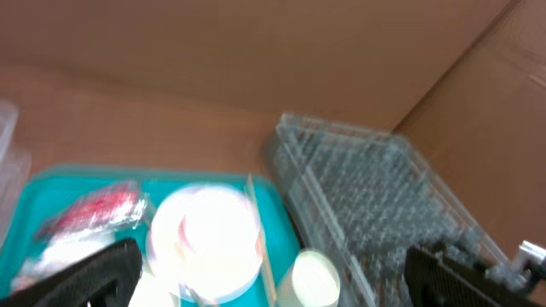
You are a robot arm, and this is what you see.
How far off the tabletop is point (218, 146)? It's 0.0 inches up.
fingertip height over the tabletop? The drop is 13.2 inches.
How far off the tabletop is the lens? The camera is at 16.4 inches.
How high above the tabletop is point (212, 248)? Its height is 1.1 inches.
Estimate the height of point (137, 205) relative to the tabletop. It's 1.5 inches up.
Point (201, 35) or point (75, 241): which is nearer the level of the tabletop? It's point (75, 241).
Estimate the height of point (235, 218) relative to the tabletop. It's 1.5 inches up.
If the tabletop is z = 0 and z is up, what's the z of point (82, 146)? It's 0.0 inches up.
